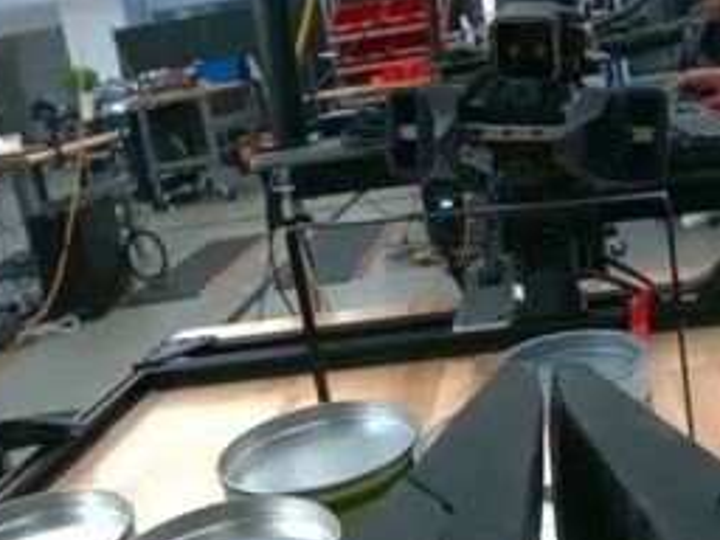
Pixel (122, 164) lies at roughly 5.693 meters from the camera.
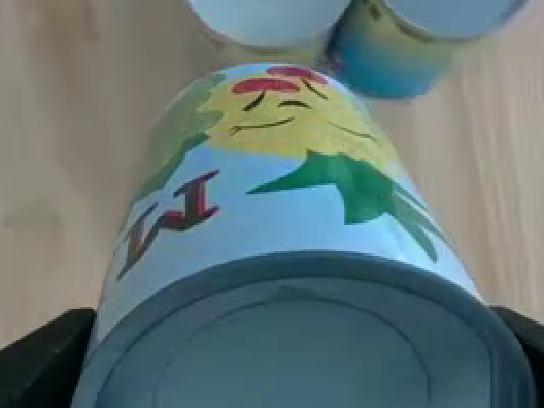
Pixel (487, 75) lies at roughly 0.399 meters from the camera.
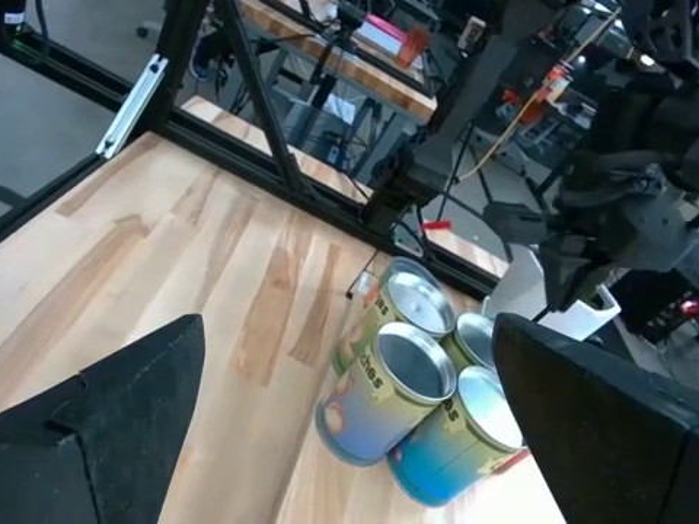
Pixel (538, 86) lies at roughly 3.605 meters from the camera.
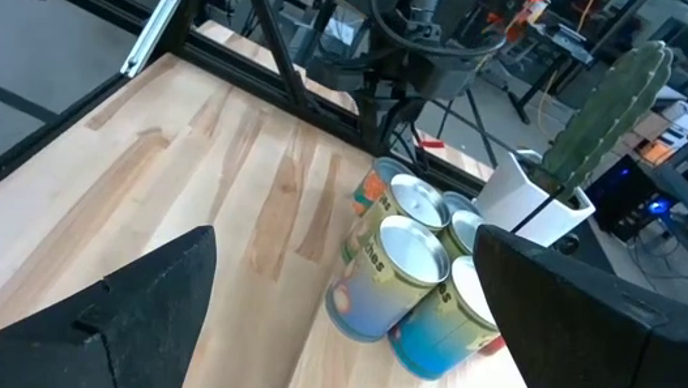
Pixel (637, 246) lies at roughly 3.412 meters from the camera.
